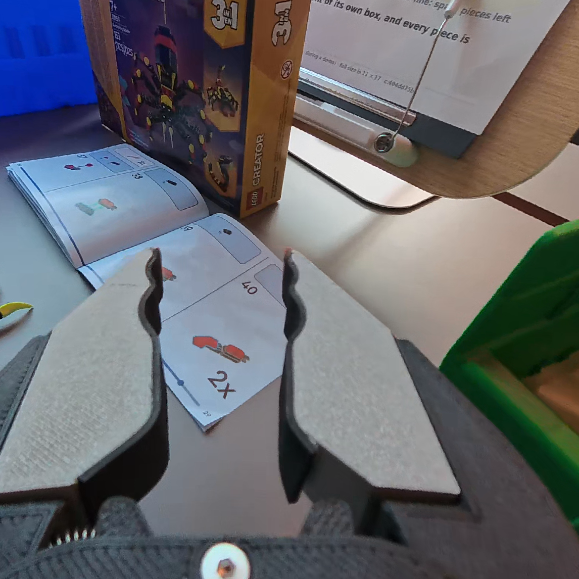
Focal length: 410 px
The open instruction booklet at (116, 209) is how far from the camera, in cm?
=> 26.1
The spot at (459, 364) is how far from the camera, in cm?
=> 17.3
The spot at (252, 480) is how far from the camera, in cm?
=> 17.1
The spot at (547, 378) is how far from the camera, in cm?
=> 23.9
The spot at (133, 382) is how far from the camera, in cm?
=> 7.7
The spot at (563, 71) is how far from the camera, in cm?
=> 23.1
